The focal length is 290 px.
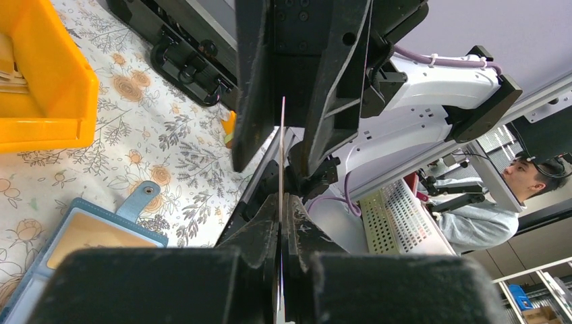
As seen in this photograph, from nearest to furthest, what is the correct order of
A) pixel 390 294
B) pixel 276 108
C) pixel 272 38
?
pixel 390 294, pixel 272 38, pixel 276 108

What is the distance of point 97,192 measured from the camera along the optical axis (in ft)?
0.989

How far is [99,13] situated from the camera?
447 millimetres

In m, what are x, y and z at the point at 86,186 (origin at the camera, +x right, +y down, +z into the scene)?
(-0.207, 0.022, 0.295)

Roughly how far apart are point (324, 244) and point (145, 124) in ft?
1.287

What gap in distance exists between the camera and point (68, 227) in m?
0.253

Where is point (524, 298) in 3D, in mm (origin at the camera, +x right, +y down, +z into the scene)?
(2757, 1544, 3339)

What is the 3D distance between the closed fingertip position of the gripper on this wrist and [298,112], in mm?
84

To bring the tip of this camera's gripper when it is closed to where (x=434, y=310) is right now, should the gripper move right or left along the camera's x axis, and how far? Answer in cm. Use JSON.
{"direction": "right", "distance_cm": 1.7}

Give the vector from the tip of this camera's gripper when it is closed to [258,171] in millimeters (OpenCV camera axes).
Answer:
(-55, -7, 428)

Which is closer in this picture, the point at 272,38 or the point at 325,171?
the point at 272,38

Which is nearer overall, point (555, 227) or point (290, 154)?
point (290, 154)

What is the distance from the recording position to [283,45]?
0.629 feet

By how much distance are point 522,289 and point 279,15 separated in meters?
4.601

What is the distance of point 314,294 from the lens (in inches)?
1.27

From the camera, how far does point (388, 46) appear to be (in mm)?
276

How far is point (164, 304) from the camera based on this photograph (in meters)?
0.029

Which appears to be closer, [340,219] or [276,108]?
[276,108]

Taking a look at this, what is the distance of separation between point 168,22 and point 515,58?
73.8 centimetres

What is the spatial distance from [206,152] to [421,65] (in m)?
0.338

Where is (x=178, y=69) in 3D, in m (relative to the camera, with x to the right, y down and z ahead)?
(-0.189, -0.165, 0.501)

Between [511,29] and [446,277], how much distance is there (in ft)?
2.697

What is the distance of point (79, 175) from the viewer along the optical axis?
0.969 feet

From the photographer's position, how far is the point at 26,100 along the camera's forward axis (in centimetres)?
29.0

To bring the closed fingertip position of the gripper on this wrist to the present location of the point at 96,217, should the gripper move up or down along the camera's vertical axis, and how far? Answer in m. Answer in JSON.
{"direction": "down", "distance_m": 0.032}

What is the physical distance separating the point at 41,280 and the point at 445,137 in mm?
527

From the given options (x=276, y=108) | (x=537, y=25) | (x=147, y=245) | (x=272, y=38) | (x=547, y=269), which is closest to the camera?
(x=272, y=38)
